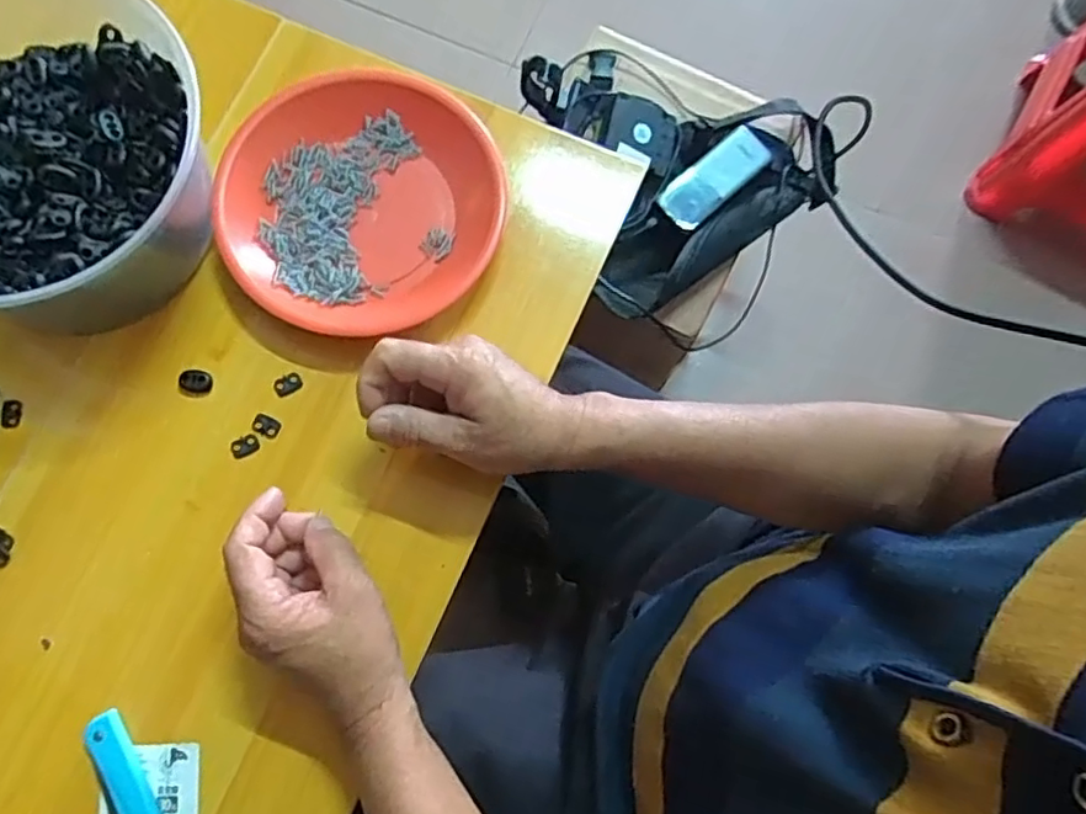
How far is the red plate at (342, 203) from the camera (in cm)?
50.1
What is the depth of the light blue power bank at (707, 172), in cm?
77.6
